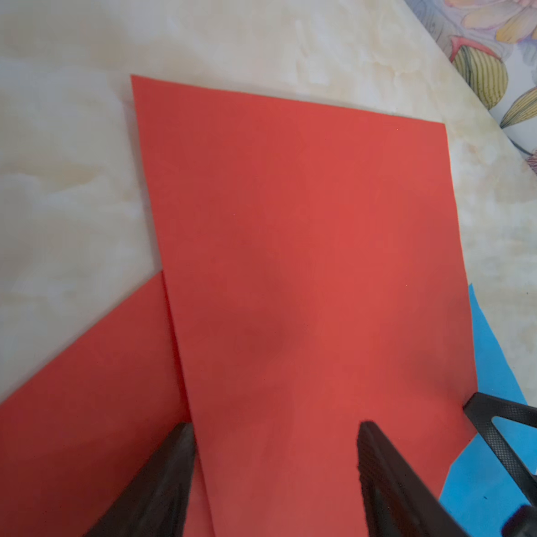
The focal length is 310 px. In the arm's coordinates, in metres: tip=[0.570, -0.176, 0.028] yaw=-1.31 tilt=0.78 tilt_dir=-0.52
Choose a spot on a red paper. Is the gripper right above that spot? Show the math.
Red paper: pixel (303, 198)
Going straight down, the gripper lands at: (250, 421)
Gap right in the picture ≈ 0.025 m
Gap up in the picture ≈ 0.078 m
Picture right, in the arm's axes = (cos(yaw), sin(yaw)) = (cos(-1.31), sin(-1.31)) = (0.258, -0.966)
Picture up, in the arm's axes = (-sin(yaw), cos(yaw)) = (0.966, 0.258)
Move = gap right × picture right + gap up × picture up = 0.025 × (0.258, -0.966) + 0.078 × (0.966, 0.258) = (0.082, -0.004) m
Target = tip + move = (0.570, -0.176) + (0.082, -0.004) = (0.652, -0.180) m
Length of the move = √(0.082² + (-0.004)²) = 0.082 m
Lined up (within 0.02 m)? 0.082 ≥ 0.02, so no
